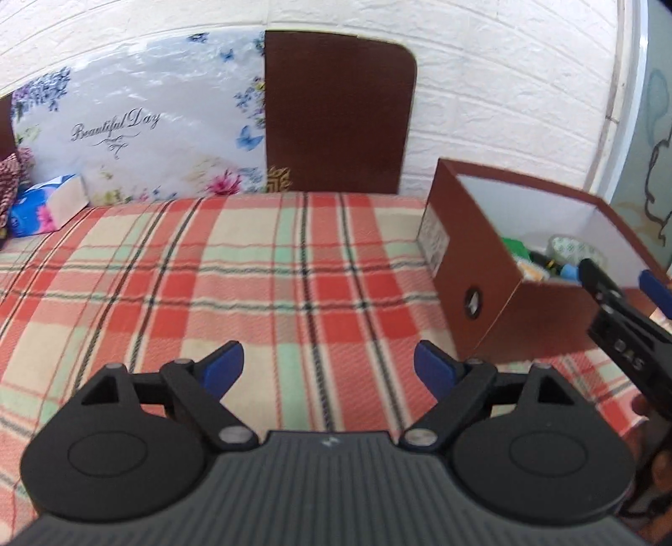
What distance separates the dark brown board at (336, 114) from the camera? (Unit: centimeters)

Approx. 39.3 cm

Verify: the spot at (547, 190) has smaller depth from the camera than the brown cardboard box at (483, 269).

No

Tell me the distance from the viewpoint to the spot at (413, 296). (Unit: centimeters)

Approx. 29.2 cm

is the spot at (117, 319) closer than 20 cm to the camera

No

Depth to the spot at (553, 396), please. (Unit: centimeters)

Approx. 7.2 cm

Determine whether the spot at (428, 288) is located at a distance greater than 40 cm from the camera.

No

